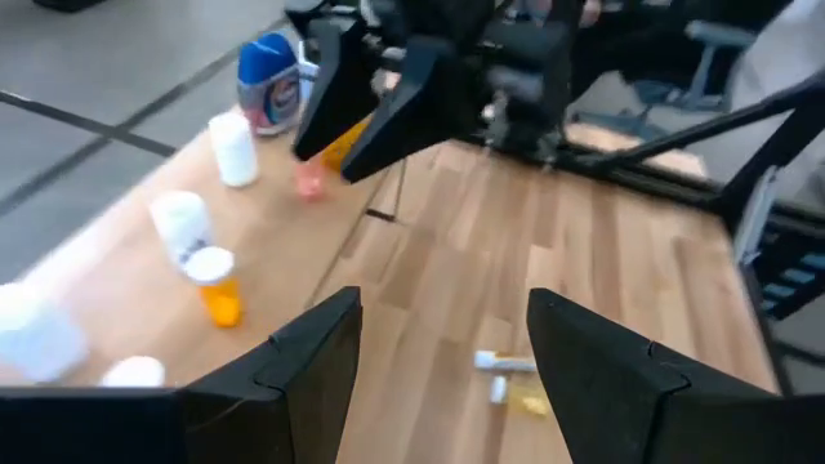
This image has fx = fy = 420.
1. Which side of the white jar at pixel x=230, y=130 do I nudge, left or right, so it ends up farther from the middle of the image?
right
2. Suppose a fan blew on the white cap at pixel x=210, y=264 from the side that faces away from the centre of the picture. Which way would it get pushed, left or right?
right
